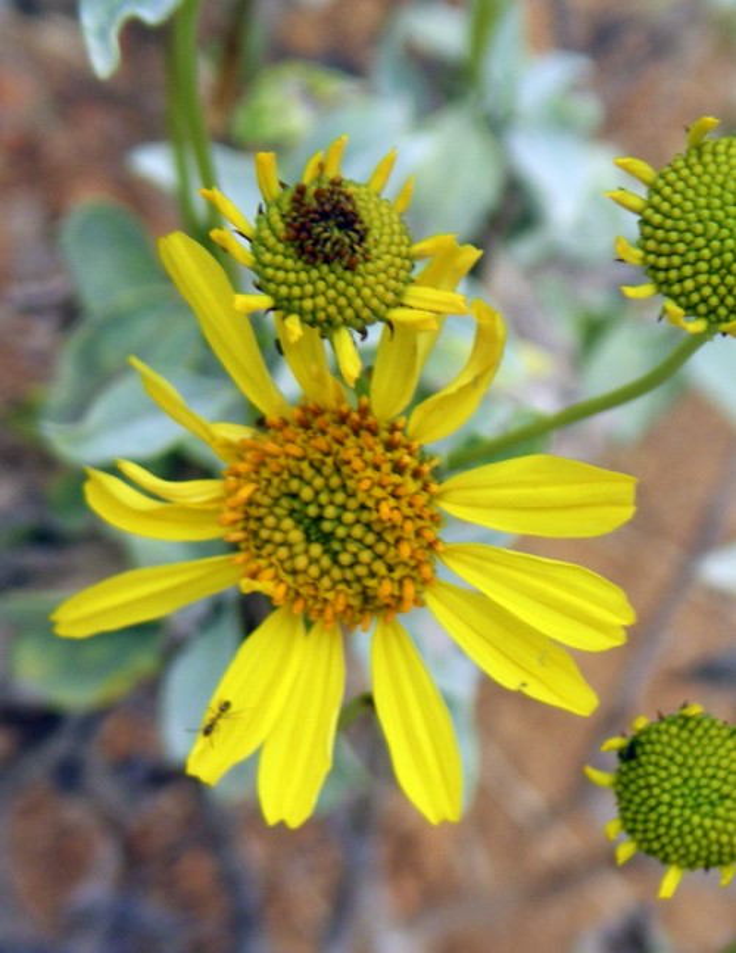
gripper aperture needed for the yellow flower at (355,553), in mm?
roughly 36 mm

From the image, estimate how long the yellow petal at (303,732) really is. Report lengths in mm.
roughly 13 mm

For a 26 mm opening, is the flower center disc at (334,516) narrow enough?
yes

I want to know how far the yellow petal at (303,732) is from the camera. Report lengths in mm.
roughly 110 mm

